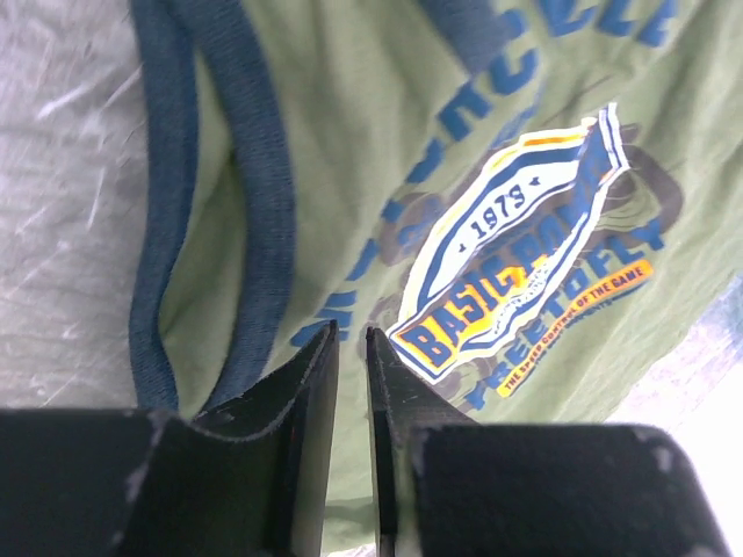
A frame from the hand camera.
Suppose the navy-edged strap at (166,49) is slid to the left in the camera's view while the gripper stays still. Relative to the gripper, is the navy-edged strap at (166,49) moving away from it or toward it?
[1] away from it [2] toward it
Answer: [1]
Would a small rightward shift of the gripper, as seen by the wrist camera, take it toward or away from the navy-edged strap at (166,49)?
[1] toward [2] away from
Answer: [2]
